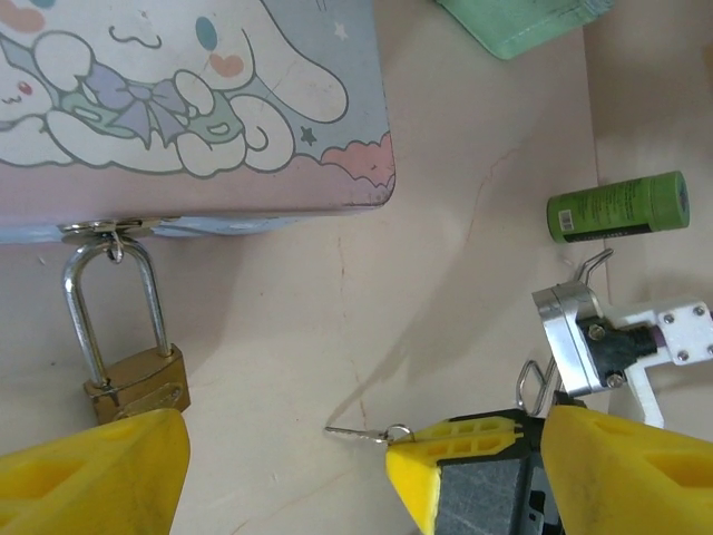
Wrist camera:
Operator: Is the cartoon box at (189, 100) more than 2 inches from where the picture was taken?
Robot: yes
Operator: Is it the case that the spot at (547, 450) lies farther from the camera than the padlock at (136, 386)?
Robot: no
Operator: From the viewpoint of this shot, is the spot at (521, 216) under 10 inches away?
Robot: no
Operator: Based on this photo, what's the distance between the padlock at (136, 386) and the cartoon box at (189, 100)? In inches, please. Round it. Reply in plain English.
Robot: Just about 4 inches.
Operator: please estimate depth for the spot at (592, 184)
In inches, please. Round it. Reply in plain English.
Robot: The camera is 21 inches from the spot at (592, 184).
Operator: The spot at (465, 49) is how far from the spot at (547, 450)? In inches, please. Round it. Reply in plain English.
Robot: Estimated: 13 inches.
